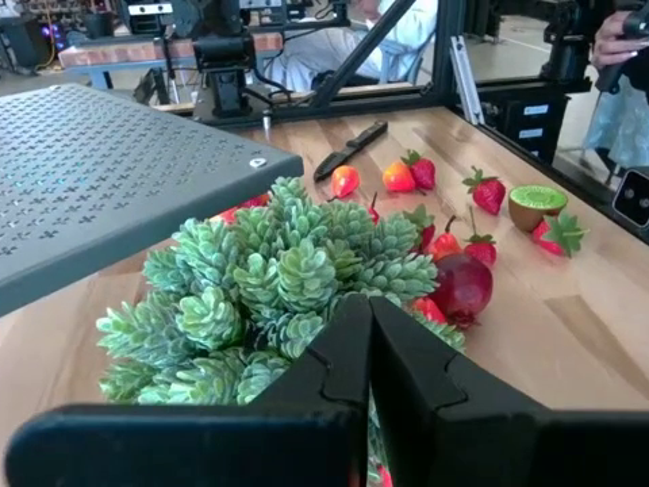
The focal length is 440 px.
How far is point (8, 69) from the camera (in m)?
3.814
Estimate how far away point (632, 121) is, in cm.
265.3
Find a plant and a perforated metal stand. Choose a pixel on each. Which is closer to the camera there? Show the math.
Plant: pixel (252, 282), depth ≈ 16.6 cm
Perforated metal stand: pixel (50, 177), depth ≈ 24.5 cm
Compare the depths: 16.6 < 24.5
Closer: plant
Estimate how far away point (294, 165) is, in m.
0.251
